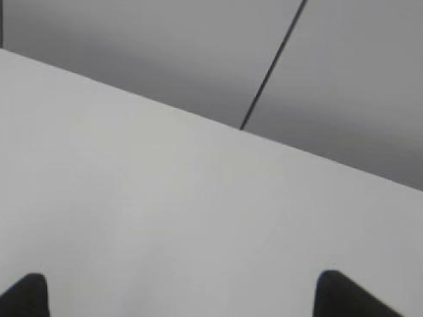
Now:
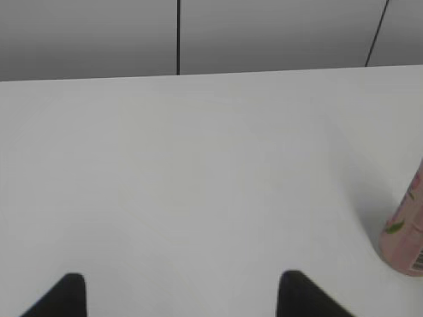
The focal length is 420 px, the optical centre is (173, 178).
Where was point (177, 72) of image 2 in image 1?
[241, 128]
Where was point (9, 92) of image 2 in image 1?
[31, 77]
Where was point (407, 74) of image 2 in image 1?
out of view
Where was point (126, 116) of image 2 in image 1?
[162, 169]
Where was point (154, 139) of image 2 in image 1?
[188, 217]
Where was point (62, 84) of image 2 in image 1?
[100, 92]
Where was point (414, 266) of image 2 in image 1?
out of view
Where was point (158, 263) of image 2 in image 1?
out of view
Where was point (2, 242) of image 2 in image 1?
out of view
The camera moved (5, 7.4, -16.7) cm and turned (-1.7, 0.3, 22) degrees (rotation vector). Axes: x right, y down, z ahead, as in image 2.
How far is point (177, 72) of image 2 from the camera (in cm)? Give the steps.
Match in image 1: (241, 128)
Lens distortion: small
Corrected for the turn = (241, 128) rotated by (1.7, -0.3, -22) degrees = (213, 94)
Disparity in x = 213 - 177 = 36 px
Pixels from centre = 213 - 173 = 40 px
Depth = (focal length * move right - pixels from centre * move ahead) / disparity = (420 * 5 - 40 * (-16.7)) / 36 = (2100 - (-668)) / 36 = 2768 / 36 = 76.9 cm
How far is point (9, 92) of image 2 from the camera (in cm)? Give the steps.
Match in image 1: (31, 77)
Lens distortion: small
Corrected for the turn = (31, 77) rotated by (1.7, -0.3, -22) degrees = (-2, 125)
Disparity in y = 125 - 92 = 33 px
Pixels from centre = 125 - 178 = -53 px
Depth = (focal length * move down - pixels from centre * move ahead) / disparity = (420 * 7.4 - (-53) * (-16.7)) / 33 = (3108 - 885.1) / 33 = 2222.9 / 33 = 67.4 cm
